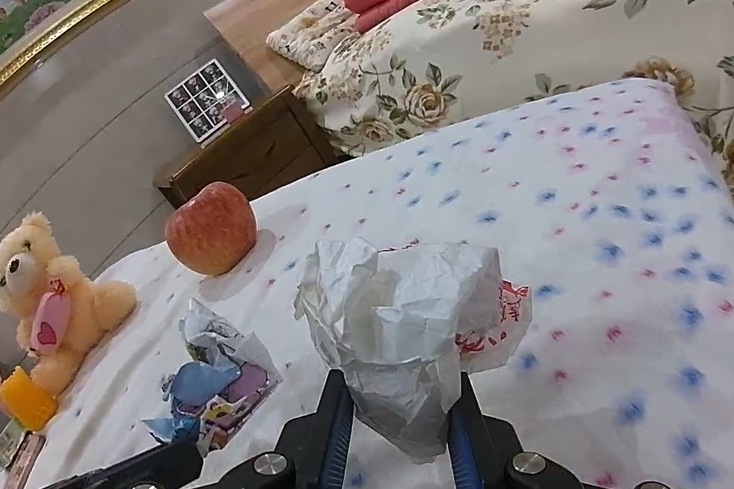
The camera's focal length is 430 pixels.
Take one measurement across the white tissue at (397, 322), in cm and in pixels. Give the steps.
Actual span ≈ 4.4 cm
Edges: (350, 389), (453, 244)
Apparent span = sqrt((453 - 350)^2 + (389 - 244)^2) = 178 px
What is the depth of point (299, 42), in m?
1.427
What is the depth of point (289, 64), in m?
1.490
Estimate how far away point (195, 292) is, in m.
0.404
